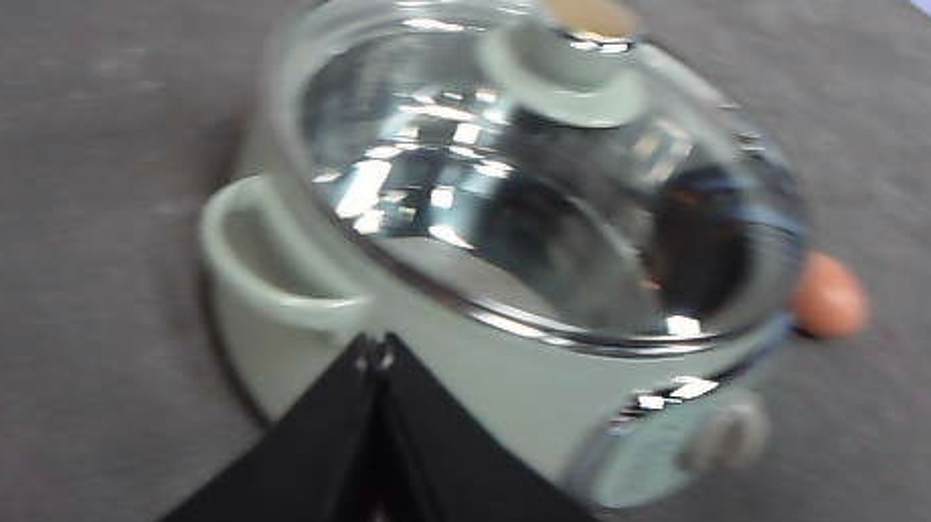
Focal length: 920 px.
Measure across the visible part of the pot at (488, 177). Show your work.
Real span ≈ 22.2 cm
Opposite edges: (242, 153), (787, 300)
Span in the image = √((787 − 242)² + (300 − 153)²) = 564 px
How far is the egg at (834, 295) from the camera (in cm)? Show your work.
Real span ≈ 4.5 cm
Opposite edges: (819, 337), (845, 266)
Span in the image = √((845 − 819)² + (337 − 266)²) = 76 px
Distance = focal length × real span ÷ span in the image = 920 × 4.5 ÷ 76 = 54.5 cm
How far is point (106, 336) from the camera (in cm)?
43.0
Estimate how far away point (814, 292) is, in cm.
53.6
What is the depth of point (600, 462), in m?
0.333
